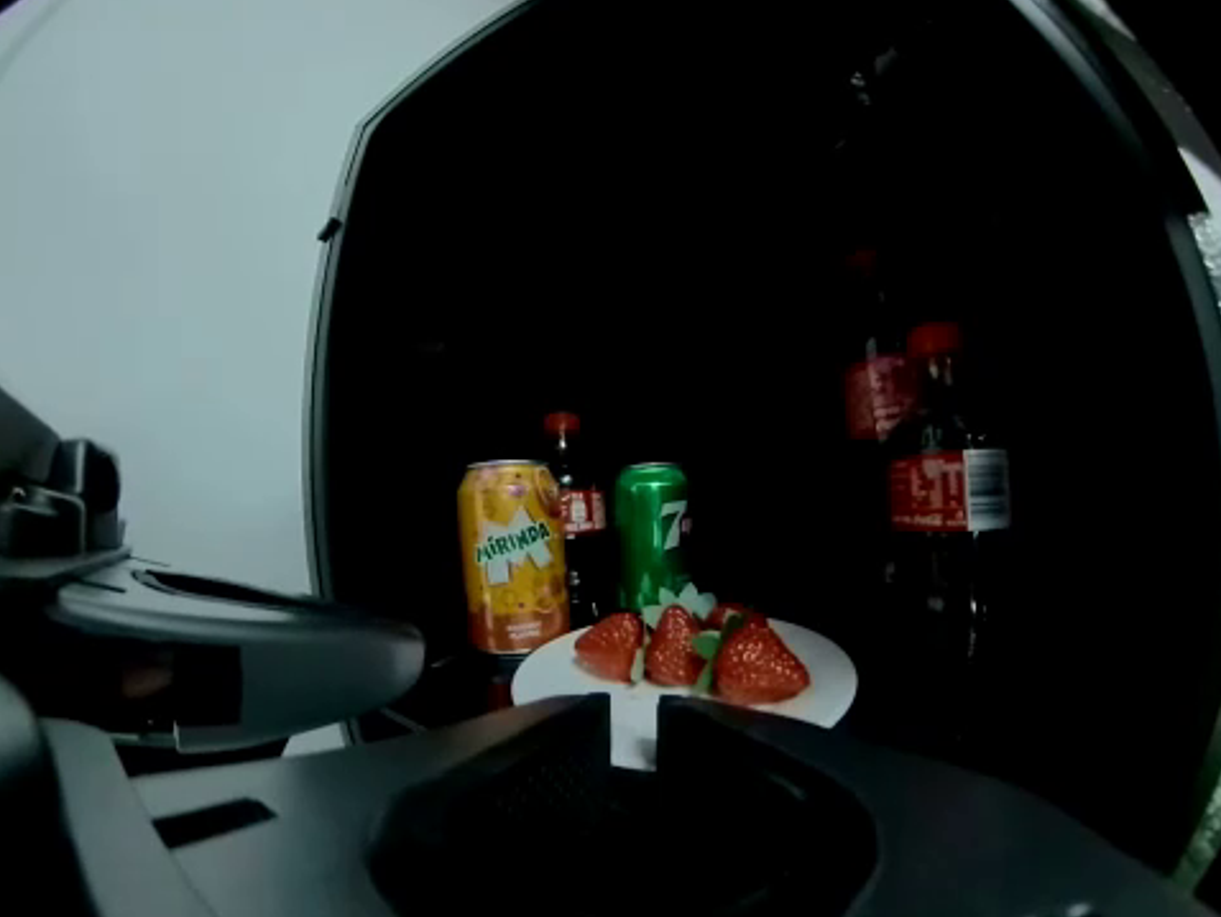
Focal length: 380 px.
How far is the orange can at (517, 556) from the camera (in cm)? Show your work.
True size ~ 5.7 cm
Edges: (464, 560), (563, 554)
Apparent size = sqrt((563 - 464)**2 + (560 - 554)**2) = 99 px
Depth = focal length * true size / apparent size = 380 * 5.7 / 99 = 21.9 cm
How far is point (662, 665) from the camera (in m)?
0.154
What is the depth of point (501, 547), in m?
0.202
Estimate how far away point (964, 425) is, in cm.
12.9
